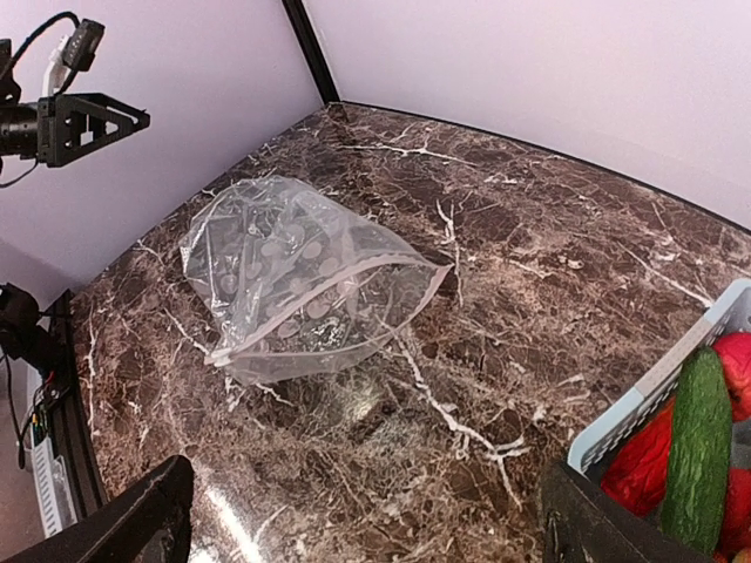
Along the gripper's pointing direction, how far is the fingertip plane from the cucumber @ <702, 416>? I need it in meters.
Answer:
Something like 0.057 m.
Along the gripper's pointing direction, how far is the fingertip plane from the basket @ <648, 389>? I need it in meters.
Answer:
Something like 0.084 m.
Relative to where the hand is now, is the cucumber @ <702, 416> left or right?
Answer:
From what I can see, right.
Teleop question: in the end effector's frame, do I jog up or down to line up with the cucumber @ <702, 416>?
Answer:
It's down in the gripper's frame.
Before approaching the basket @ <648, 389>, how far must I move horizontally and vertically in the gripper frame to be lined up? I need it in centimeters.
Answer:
The gripper should go 16.8 cm right and 5.3 cm down.
